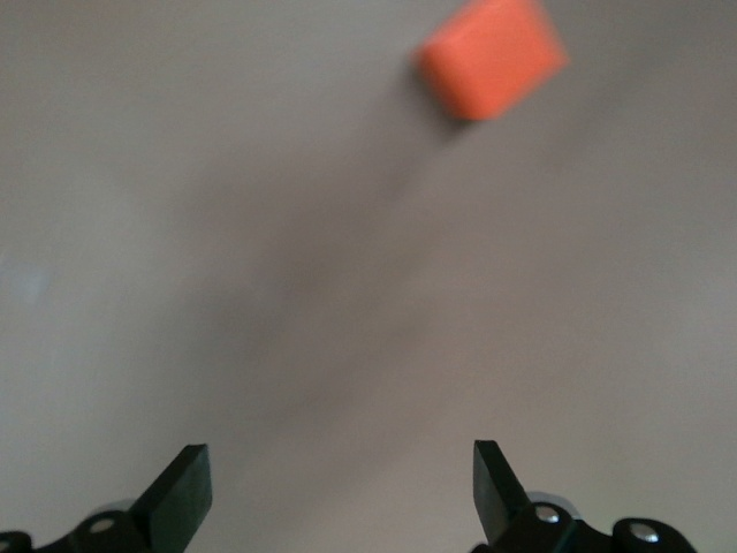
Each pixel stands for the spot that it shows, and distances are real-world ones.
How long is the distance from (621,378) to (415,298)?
0.204 meters

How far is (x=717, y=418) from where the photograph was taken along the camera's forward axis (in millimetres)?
417

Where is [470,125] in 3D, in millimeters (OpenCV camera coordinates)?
(63, -101, 287)

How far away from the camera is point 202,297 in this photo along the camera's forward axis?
30.7 centimetres

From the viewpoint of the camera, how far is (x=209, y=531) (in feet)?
1.278

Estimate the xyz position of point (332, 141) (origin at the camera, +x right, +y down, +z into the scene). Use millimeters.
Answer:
(-25, -88, 279)

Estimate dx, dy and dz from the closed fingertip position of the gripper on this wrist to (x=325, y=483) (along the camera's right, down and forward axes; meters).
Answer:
(-0.030, 0.112, 0.221)

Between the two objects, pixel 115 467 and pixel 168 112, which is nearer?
pixel 168 112

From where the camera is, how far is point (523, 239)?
0.322 m

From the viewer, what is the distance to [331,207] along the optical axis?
11.64 inches

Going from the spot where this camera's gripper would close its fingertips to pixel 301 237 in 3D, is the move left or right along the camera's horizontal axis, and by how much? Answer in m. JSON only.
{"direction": "left", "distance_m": 0.037}

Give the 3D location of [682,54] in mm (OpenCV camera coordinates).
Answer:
(201, -147, 287)

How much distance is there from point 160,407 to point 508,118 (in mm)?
323

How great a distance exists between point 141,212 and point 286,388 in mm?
162

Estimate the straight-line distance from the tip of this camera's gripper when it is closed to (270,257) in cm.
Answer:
17.0

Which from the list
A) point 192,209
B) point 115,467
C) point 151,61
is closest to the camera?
point 151,61

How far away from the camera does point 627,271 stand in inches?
13.50

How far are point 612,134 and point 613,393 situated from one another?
222 millimetres

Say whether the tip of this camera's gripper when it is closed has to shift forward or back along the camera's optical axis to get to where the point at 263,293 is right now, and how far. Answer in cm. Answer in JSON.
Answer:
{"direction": "forward", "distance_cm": 14.8}

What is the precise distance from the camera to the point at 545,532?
97 millimetres

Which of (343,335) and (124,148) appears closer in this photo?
(124,148)

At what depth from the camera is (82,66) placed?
0.811 ft

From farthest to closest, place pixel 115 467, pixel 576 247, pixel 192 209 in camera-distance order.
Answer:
pixel 115 467 > pixel 576 247 > pixel 192 209

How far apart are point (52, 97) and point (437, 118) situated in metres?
0.225

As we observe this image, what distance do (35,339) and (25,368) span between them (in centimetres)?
2.5

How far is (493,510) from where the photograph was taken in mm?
123
